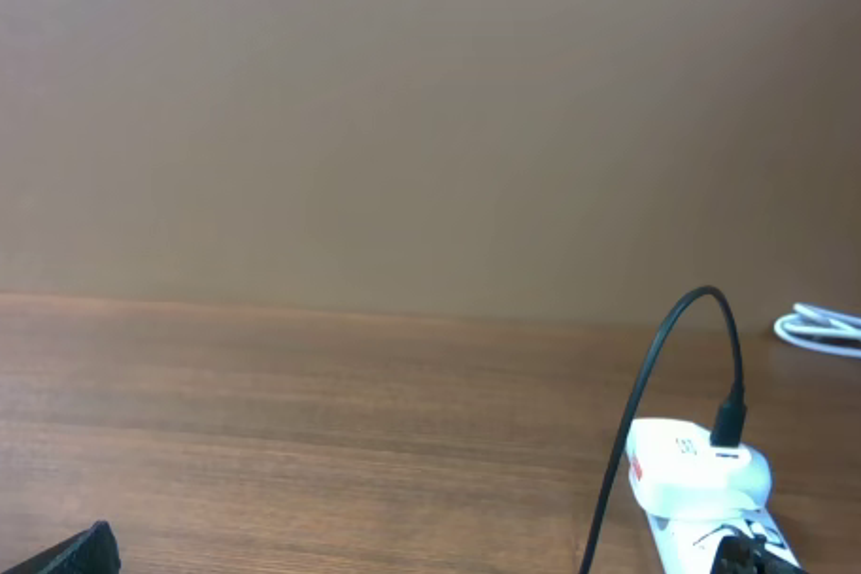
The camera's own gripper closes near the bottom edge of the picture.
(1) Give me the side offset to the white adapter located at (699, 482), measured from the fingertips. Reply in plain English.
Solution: For the white adapter located at (699, 482): 15.1 cm to the right.
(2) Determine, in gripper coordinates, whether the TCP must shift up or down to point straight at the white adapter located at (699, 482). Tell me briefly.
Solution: You'd move down.
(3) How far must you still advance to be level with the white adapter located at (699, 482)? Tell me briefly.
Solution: About 19.5 cm along the axis.
